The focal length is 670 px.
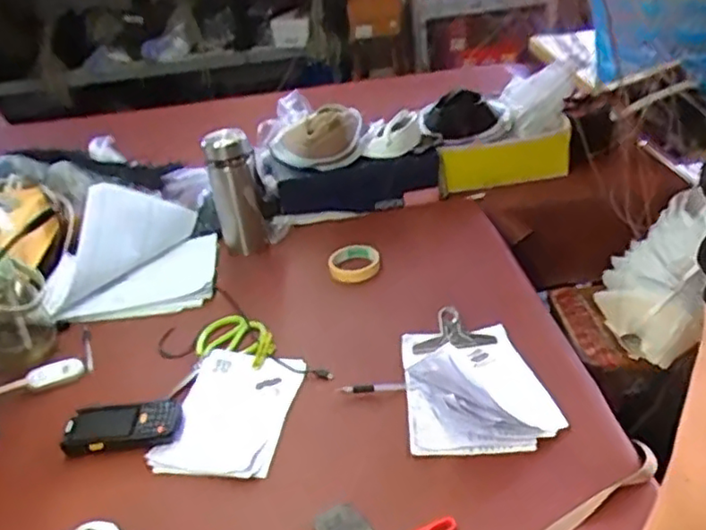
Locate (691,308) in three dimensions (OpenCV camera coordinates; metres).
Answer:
(0.543, 0.070, 1.077)

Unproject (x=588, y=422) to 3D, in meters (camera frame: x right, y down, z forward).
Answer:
(0.276, 0.184, 0.787)

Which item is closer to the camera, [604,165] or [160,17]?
[604,165]

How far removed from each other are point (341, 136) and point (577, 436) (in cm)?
64.2

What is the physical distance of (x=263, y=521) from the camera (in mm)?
734

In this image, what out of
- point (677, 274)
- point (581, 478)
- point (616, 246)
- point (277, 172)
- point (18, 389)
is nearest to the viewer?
point (581, 478)

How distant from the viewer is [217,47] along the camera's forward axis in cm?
245.5

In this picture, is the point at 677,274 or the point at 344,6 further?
the point at 344,6

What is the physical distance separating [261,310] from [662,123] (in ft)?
2.767

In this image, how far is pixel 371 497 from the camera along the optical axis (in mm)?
755

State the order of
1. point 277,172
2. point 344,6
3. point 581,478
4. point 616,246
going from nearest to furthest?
1. point 581,478
2. point 277,172
3. point 616,246
4. point 344,6

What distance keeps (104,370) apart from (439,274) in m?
0.637

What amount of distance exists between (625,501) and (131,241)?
2.903 feet

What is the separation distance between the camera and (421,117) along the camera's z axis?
1222 millimetres

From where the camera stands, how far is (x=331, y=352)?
1260 mm

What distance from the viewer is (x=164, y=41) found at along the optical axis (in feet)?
8.322

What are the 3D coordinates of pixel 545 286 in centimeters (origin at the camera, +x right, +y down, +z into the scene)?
(38.5, 4.2, 134.1)

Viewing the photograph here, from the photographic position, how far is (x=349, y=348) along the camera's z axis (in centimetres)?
127.2

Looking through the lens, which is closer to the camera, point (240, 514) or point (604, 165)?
point (240, 514)

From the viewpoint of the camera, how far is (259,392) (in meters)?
0.915

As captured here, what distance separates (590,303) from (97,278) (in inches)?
34.62

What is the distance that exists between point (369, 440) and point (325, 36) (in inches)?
68.46

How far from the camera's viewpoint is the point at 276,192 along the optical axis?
120.7 centimetres
